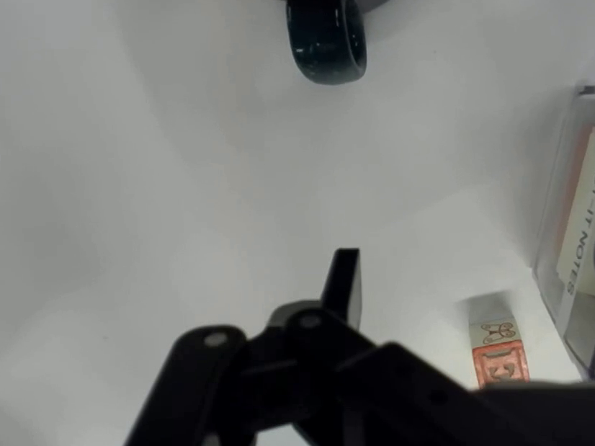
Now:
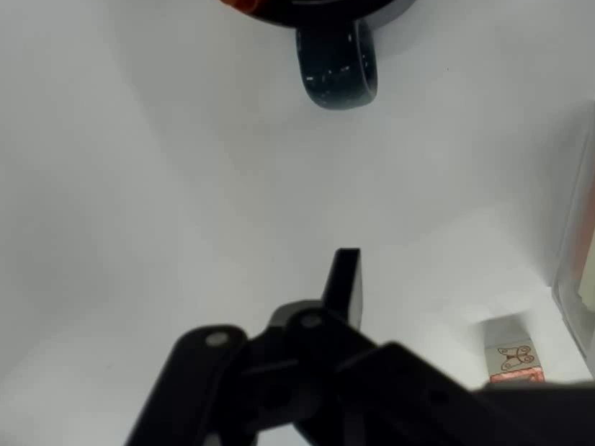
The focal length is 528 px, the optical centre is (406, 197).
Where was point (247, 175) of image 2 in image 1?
[242, 153]
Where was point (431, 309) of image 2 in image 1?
[417, 287]
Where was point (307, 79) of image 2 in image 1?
[297, 51]
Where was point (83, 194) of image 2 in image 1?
[85, 170]
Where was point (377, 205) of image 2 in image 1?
[366, 184]
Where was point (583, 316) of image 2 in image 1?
[556, 283]
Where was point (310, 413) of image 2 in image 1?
on the gripper
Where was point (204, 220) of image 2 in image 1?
[200, 196]
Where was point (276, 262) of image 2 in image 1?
[268, 238]
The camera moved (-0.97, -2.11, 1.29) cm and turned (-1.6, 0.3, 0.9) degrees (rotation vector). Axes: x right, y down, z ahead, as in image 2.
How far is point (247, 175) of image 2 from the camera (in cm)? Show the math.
Match in image 1: (242, 153)
Lens distortion: small
Without the rotation = (242, 153) rotated by (1.6, -0.3, -0.9) degrees = (238, 141)
Shift in y = 141 − 175 = -34 px
Pixels from centre = 141 − 197 = -56 px
Depth = (focal length × move down − pixels from centre × move ahead) / shift = (528 × (-2.11) − (-56) × 1.29) / (-34) = (-1114.08 − (-72.24)) / (-34) = -1041.84 / (-34) = 30.6 cm
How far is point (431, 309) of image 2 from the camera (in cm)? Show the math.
Match in image 1: (417, 287)
Lens distortion: small
Without the rotation = (417, 287) rotated by (1.6, -0.3, -0.9) degrees = (415, 272)
Shift in y = 272 − 309 = -37 px
Pixels from centre = 272 − 197 = 75 px
Depth = (focal length × move down − pixels from centre × move ahead) / shift = (528 × (-2.11) − 75 × 1.29) / (-37) = (-1114.08 − 96.75) / (-37) = -1210.83 / (-37) = 32.7 cm
